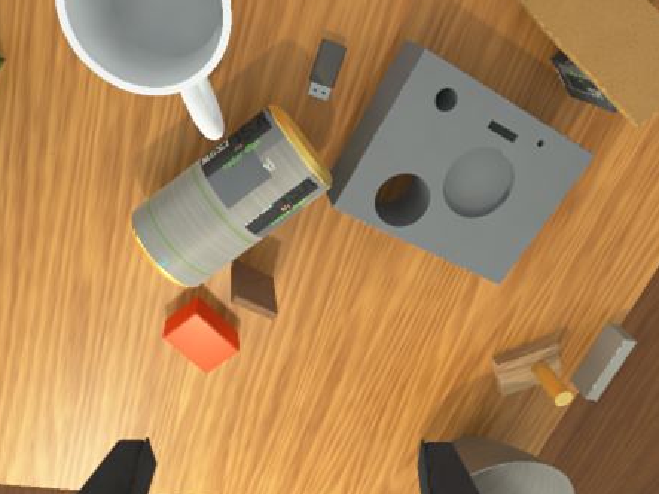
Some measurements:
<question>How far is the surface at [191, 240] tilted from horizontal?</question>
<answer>8 deg</answer>
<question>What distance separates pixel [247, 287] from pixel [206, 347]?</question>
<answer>0.068 m</answer>
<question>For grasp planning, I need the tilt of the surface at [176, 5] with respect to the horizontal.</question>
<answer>0 deg</answer>
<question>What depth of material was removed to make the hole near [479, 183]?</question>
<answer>0.006 m</answer>
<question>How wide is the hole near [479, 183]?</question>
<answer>0.052 m</answer>
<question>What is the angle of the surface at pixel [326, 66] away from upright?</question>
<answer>89 deg</answer>
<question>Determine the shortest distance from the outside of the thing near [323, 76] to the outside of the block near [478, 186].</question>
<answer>0.029 m</answer>
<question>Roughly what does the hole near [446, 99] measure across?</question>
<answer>0.015 m</answer>
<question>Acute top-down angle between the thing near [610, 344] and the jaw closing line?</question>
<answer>71 deg</answer>
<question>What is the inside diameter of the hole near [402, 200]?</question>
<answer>0.040 m</answer>
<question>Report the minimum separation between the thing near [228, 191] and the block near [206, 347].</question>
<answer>0.034 m</answer>
